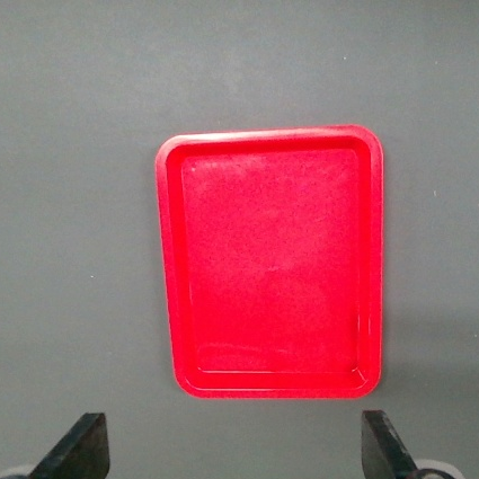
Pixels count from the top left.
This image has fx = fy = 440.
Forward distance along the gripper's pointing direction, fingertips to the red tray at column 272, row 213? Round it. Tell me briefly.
About 39 centimeters.
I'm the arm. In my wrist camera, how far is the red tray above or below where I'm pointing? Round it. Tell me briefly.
Estimate: 11 centimeters up.
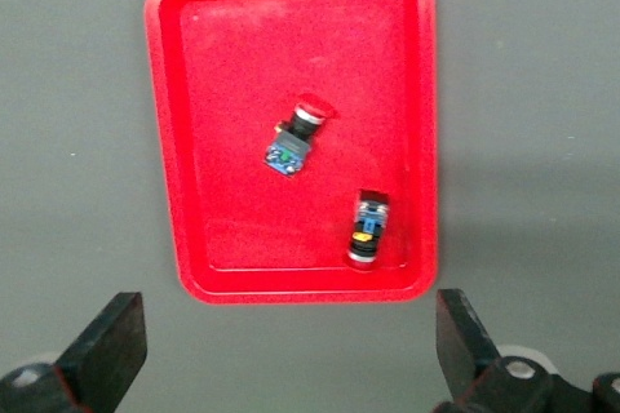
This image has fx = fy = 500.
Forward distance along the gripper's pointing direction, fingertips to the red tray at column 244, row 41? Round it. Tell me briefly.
About 34 centimeters.
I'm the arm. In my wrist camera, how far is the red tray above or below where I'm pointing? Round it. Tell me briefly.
Estimate: 12 centimeters up.
